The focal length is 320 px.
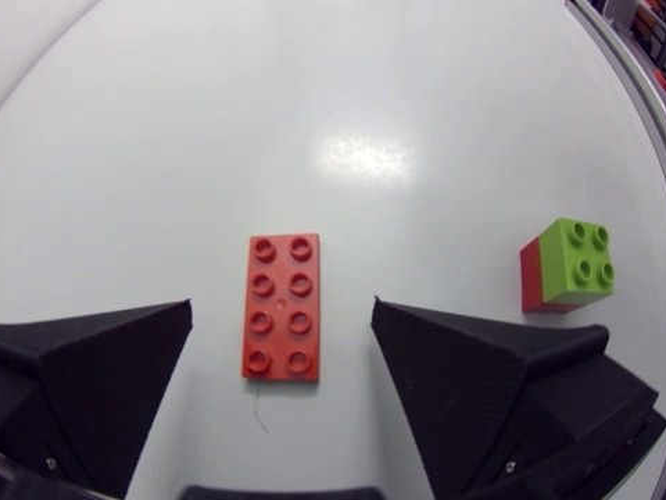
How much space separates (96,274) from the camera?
0.143 metres

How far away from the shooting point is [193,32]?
0.232 m

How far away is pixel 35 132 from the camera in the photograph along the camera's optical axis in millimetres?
201

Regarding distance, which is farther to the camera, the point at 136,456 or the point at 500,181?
the point at 500,181

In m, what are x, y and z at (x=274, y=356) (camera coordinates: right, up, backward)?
(-0.022, -0.042, -0.118)

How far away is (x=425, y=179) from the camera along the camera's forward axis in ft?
0.520

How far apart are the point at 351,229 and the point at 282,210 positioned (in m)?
0.036

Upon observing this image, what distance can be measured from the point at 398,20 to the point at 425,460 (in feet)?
0.983

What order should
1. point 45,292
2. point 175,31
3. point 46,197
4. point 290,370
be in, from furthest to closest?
1. point 175,31
2. point 46,197
3. point 45,292
4. point 290,370

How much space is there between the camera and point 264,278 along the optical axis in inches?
5.12

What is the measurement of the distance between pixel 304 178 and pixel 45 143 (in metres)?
0.263

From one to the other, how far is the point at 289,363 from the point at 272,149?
115 millimetres

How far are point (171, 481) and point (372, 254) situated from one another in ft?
0.479

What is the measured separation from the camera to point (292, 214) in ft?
0.503

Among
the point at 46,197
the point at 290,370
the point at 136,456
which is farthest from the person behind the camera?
the point at 46,197

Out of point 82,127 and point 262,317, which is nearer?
point 262,317

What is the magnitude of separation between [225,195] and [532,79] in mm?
250

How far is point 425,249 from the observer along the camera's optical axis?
0.145 m

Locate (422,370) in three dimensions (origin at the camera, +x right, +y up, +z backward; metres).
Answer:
(0.027, -0.034, -0.084)

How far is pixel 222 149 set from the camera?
0.171 m

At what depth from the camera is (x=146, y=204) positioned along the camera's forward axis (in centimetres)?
15.9

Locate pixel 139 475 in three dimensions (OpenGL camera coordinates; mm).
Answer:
(-87, -116, -104)
